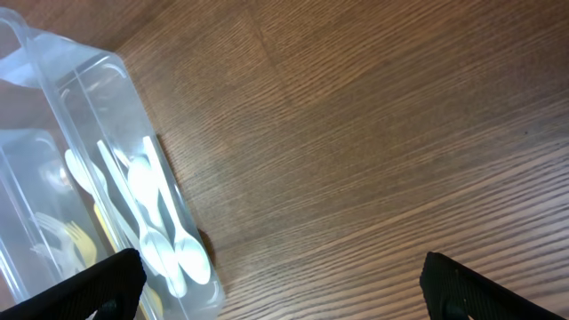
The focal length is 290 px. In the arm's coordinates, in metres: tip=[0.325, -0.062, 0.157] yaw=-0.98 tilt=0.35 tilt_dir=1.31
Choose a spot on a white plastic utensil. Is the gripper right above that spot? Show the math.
White plastic utensil: at (192, 259)
Going straight down, the gripper lands at: (327, 167)
Error right in the image ≈ -0.140 m
Error up in the image ≈ -0.107 m
Image right, in the arm's axes = (cos(yaw), sin(yaw)) = (cos(-0.98), sin(-0.98)) = (0.557, -0.830)
Image up, in the arm's axes = (-sin(yaw), cos(yaw)) = (0.830, 0.557)
Move = error right · image right + error up · image up = -0.140 · (0.557, -0.830) + (-0.107) · (0.830, 0.557) = (-0.167, 0.057) m
New position = tip + move = (0.325, -0.062) + (-0.167, 0.057) = (0.158, -0.005) m
Length of the move = √((-0.167)² + 0.057²) = 0.176 m
Lined up (within 0.02 m)? 0.176 ≥ 0.02, so no
